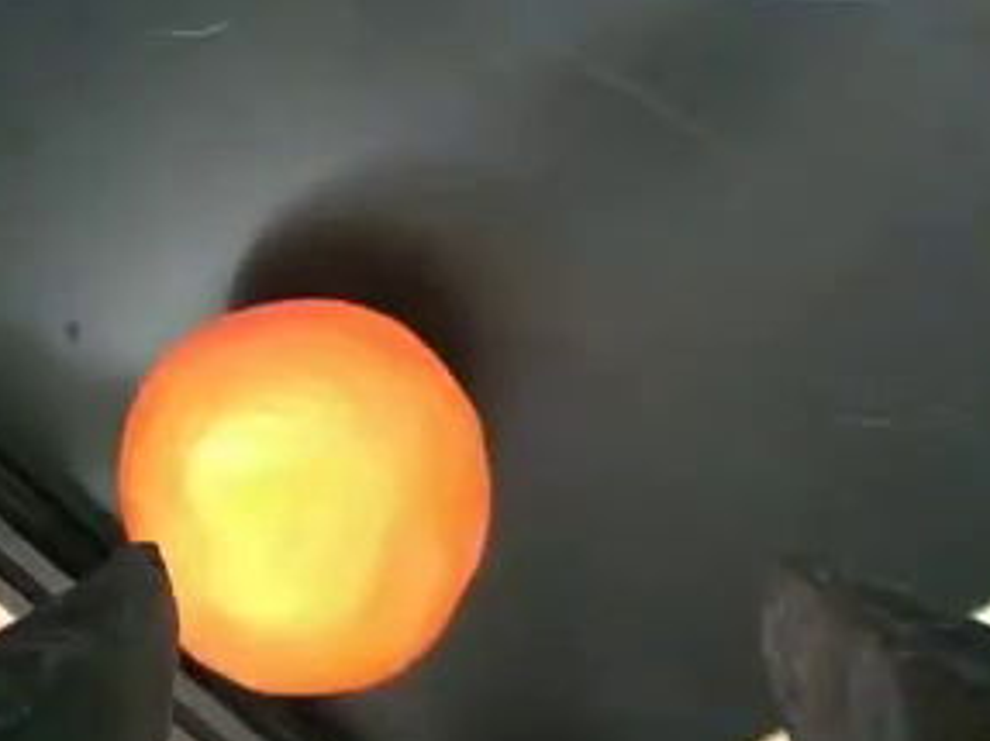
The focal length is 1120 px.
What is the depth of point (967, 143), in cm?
21.2
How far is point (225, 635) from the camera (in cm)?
19.6
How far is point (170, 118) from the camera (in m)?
0.228
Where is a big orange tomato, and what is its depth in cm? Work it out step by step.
Pixel: (301, 442)
Opposite edges: (225, 315), (398, 672)
Size in the image = sqrt((398 - 225)^2 + (672 - 315)^2) = 397 px
True size ≈ 7.3 cm
Depth = focal length * true size / size in the image = 1120 * 7.3 / 397 = 20.6 cm
